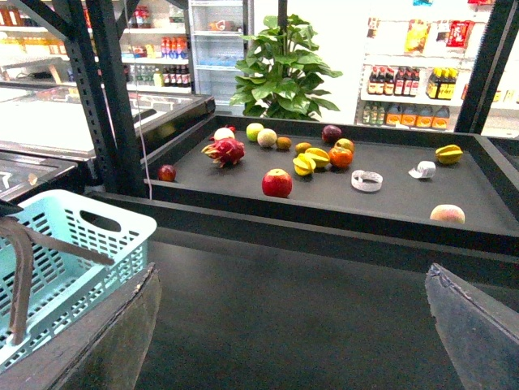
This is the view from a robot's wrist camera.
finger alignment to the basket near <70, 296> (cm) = 26 to the left; 25 down
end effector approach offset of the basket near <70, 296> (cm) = 23
